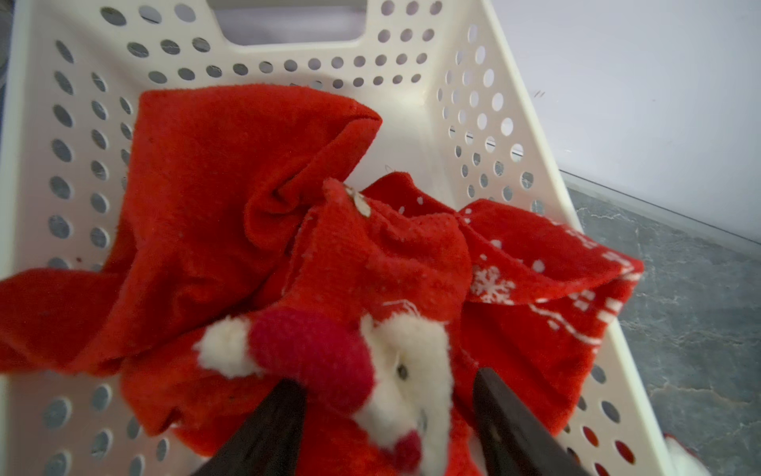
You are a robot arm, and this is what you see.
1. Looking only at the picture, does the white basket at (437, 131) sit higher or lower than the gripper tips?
Higher.
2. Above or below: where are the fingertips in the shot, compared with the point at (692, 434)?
Above.
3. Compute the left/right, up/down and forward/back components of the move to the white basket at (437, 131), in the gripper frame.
4.2 cm to the right, 6.1 cm up and 15.6 cm forward.
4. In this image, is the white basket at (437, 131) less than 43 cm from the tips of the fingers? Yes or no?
Yes.
